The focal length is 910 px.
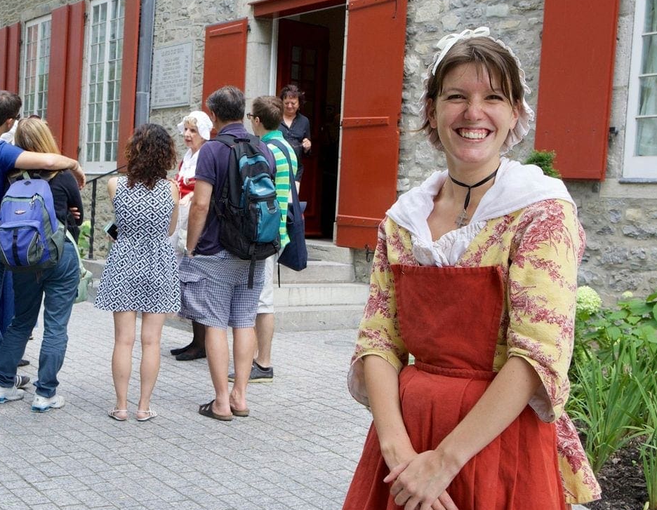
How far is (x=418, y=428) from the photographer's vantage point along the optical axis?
1.76 meters

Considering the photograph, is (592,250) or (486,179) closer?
(486,179)

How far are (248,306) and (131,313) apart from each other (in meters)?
0.64

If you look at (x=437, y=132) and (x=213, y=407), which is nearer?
(x=437, y=132)

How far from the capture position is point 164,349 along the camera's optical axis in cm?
707

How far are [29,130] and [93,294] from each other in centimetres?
534

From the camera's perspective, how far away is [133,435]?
471 centimetres

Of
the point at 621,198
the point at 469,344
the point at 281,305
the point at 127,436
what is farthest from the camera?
the point at 281,305

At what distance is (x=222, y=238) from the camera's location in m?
4.89

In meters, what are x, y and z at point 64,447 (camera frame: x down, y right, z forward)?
(0.94, -1.30, 4.45)

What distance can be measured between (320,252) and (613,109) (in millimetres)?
3705

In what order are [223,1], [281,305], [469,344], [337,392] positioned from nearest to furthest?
[469,344]
[337,392]
[281,305]
[223,1]

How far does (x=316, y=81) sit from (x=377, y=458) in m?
10.0

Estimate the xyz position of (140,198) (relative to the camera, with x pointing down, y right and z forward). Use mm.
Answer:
(-301, -993, 4807)

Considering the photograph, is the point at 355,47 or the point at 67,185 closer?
the point at 67,185

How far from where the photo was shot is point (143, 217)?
4826mm

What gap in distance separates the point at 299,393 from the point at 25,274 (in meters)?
1.83

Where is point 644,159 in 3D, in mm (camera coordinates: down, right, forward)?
(-715, 2363, 6793)

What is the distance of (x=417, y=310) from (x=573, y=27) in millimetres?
5893

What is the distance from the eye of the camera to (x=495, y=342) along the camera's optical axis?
1.72 metres

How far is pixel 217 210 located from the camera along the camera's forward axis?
16.0 ft

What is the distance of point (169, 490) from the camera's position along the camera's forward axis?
3866 millimetres

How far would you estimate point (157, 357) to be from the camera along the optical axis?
16.4ft
